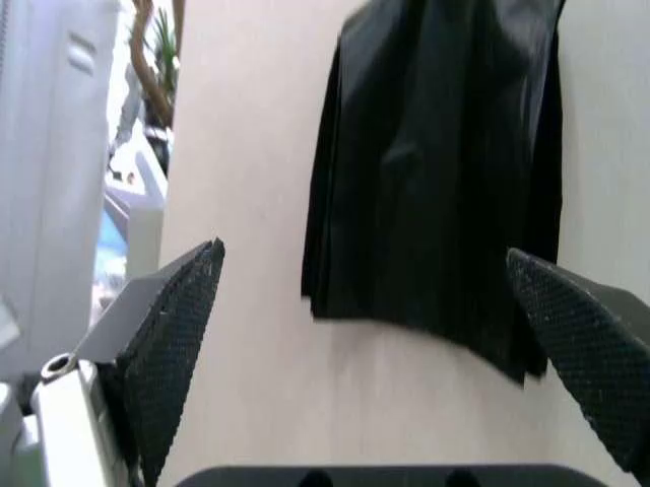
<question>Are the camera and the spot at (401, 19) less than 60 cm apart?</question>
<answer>yes</answer>
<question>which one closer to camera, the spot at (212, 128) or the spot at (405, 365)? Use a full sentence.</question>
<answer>Checking the spot at (212, 128) against the spot at (405, 365), the one with less depth is the spot at (405, 365).</answer>
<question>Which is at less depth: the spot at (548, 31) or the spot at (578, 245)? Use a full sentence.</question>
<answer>From the camera's viewpoint, the closer of the spot at (548, 31) and the spot at (578, 245) is the spot at (548, 31).</answer>
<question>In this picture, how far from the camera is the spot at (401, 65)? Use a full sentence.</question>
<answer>From the viewpoint of this photo, the spot at (401, 65) is 38.9 cm away.</answer>
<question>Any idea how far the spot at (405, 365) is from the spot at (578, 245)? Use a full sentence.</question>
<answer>The distance separating the spot at (405, 365) and the spot at (578, 245) is roughly 21.2 cm.</answer>
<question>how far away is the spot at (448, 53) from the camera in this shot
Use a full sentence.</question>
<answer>The camera is separated from the spot at (448, 53) by 37.4 cm.</answer>
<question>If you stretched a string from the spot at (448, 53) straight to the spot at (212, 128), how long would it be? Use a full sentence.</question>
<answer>The Euclidean distance from the spot at (448, 53) to the spot at (212, 128) measures 43.5 cm.</answer>
